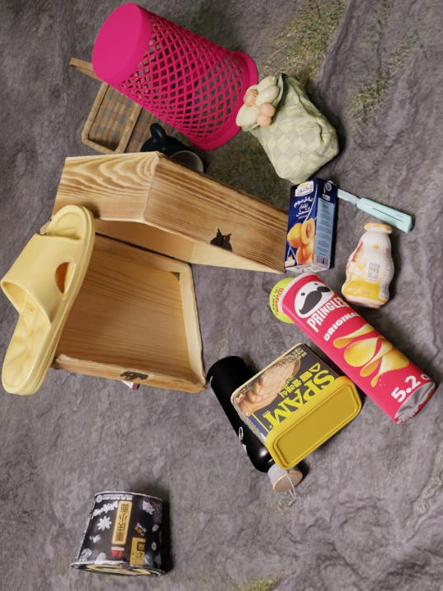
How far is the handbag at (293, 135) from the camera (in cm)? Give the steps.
Edges: (252, 85), (320, 168)
Real size across the line of sight ≈ 16.0 cm
Size in the image = √((320 − 252)² + (168 − 85)²) = 107 px
Focal length ≈ 750 px
Depth = focal length × real size / size in the image = 750 × 16.0 / 107 = 112.1 cm
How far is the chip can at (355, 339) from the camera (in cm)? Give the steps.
Edges: (287, 283), (421, 408)
Real size across the line of sight ≈ 23.1 cm
Size in the image = √((421 − 287)² + (408 − 283)²) = 183 px
Depth = focal length × real size / size in the image = 750 × 23.1 / 183 = 94.7 cm
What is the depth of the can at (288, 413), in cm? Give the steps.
Edges: (264, 445), (350, 378)
Real size across the line of sight ≈ 14.1 cm
Size in the image = √((350 − 264)² + (445 − 378)²) = 109 px
Depth = focal length × real size / size in the image = 750 × 14.1 / 109 = 97.0 cm
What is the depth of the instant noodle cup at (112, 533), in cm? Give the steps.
Edges: (70, 564), (162, 564)
Real size across the line of sight ≈ 14.0 cm
Size in the image = 162 − 70 = 92 px
Depth = focal length × real size / size in the image = 750 × 14.0 / 92 = 114.1 cm
